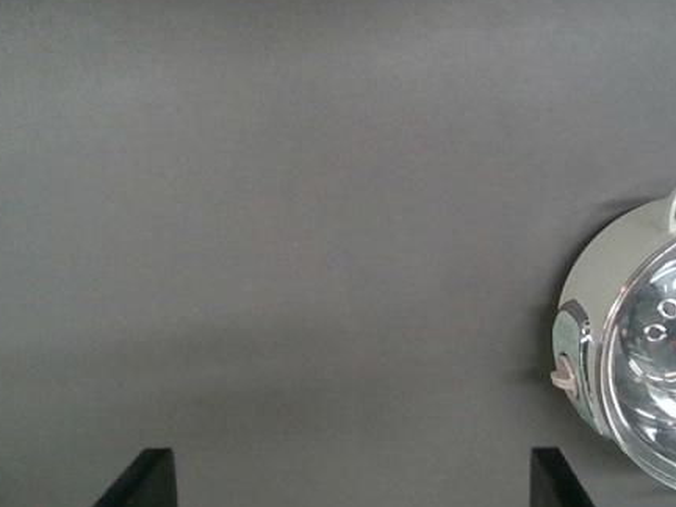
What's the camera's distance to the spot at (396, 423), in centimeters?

63.7

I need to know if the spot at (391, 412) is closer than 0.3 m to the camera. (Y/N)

N.

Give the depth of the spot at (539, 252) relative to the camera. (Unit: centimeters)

59.0

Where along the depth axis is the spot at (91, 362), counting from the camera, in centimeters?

65.1

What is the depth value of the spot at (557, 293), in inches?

23.5

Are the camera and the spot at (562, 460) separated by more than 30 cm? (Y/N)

N.

